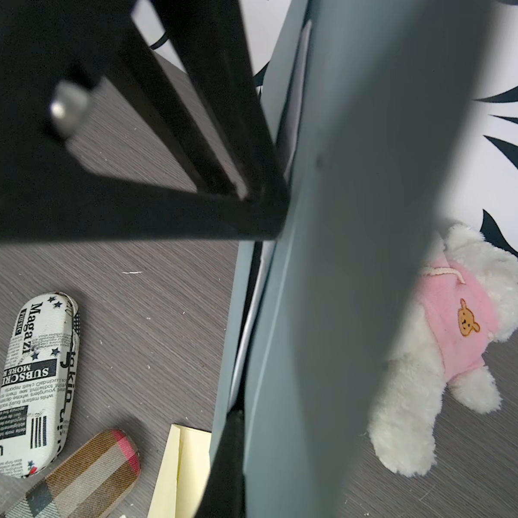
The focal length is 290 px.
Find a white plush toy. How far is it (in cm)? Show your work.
Position in the image: (474, 297)
Opposite edges: (412, 475), (490, 245)
Apparent span = √((490 - 412)² + (475 - 245)²) = 243 px
Physical span ≈ 27.5 cm
Depth = focal length · physical span / apparent span = 290 · 27.5 / 243 = 32.8 cm
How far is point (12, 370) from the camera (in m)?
0.284
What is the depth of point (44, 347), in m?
0.291
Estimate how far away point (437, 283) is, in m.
0.333
